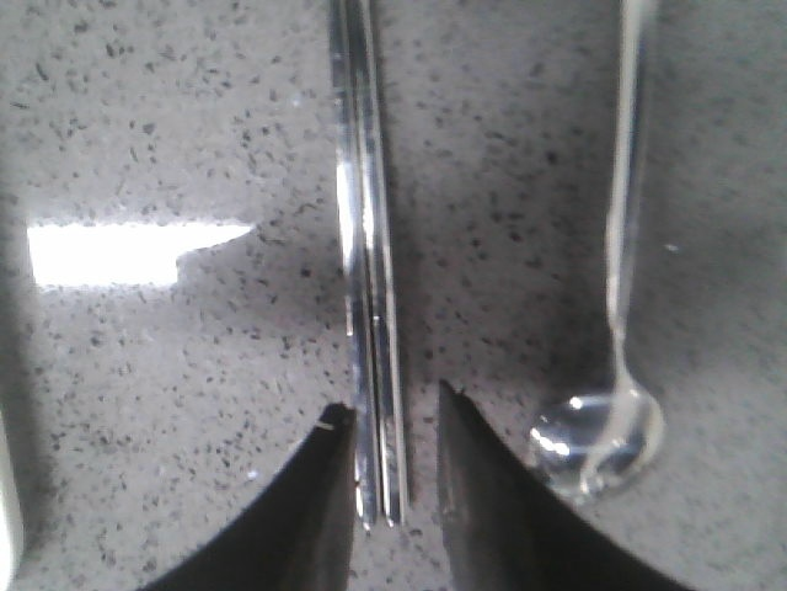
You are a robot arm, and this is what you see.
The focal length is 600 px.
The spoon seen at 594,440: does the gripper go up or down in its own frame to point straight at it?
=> down
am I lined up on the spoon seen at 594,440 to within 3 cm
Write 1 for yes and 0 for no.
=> 0
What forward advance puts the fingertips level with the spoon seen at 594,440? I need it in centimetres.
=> 4.5
